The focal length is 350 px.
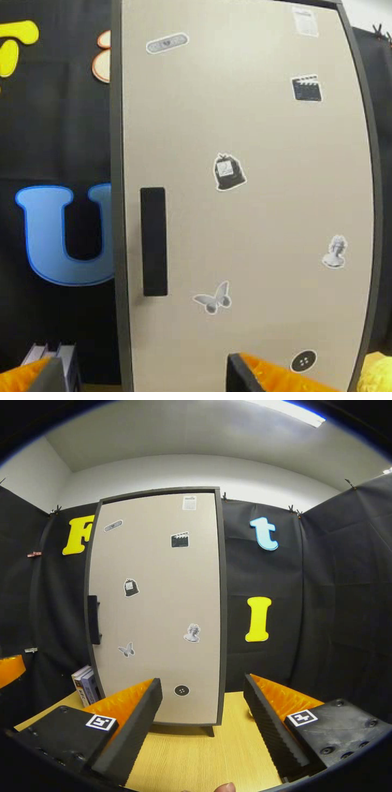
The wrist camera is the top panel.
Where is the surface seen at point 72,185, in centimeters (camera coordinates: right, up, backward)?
(-31.5, 3.2, -83.8)

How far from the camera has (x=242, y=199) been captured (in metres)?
0.428

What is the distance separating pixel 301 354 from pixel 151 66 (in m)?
0.500

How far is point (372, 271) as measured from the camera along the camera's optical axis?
1.447 ft

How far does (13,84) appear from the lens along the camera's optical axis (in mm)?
819

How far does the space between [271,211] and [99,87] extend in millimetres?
679

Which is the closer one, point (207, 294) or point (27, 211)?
point (207, 294)

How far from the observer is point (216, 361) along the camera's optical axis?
0.422m

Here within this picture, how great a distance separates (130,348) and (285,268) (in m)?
0.237

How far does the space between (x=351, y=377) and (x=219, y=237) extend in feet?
1.137

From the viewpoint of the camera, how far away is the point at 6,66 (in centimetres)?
81.2

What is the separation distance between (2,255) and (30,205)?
17.1 cm

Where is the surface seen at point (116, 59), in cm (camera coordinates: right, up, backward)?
(-10.2, 21.1, -42.3)

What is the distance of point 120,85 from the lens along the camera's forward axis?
1.377ft

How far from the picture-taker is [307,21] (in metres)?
0.452

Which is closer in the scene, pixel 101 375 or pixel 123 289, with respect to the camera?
pixel 123 289

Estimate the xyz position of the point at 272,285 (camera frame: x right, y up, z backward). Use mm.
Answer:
(102, -132, -429)

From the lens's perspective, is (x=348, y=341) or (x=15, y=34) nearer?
(x=348, y=341)

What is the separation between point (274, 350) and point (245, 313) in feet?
0.272

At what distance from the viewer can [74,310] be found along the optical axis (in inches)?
32.07

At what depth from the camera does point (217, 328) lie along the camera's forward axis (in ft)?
1.382
